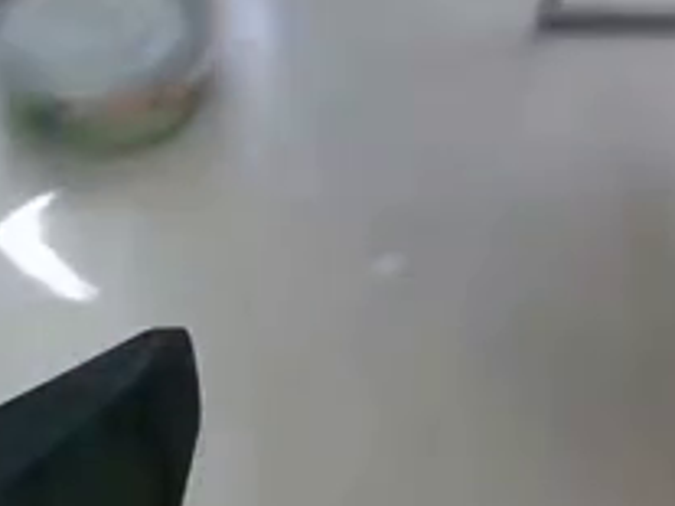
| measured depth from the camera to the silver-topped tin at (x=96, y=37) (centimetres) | 42.5 |
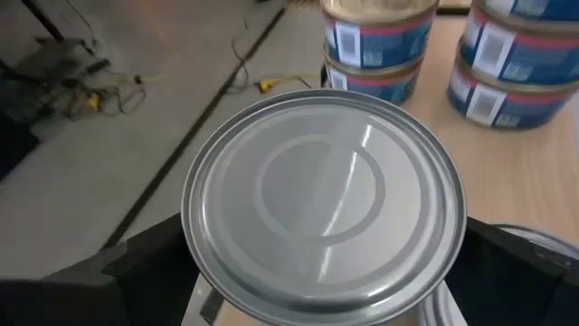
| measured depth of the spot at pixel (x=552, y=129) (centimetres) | 21.3 |
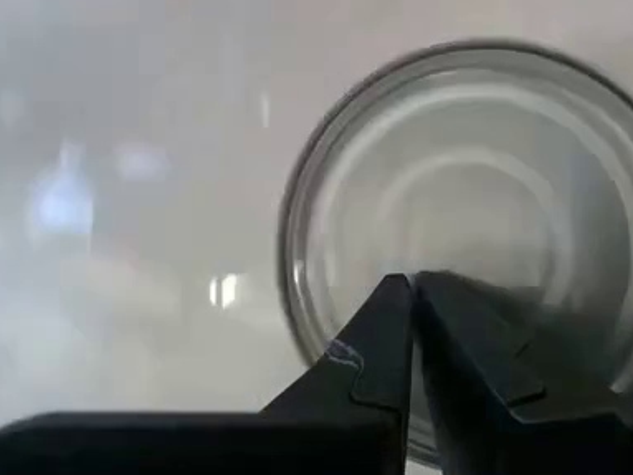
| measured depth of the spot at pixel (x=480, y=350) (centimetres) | 7.1 |
